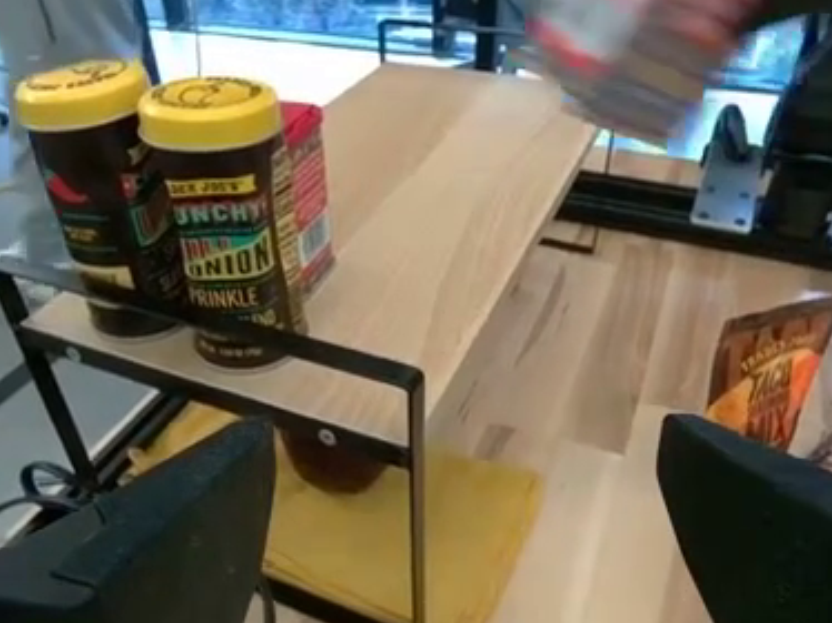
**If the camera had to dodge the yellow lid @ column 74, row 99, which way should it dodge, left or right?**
right

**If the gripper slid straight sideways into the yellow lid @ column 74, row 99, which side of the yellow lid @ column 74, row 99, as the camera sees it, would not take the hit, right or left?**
left

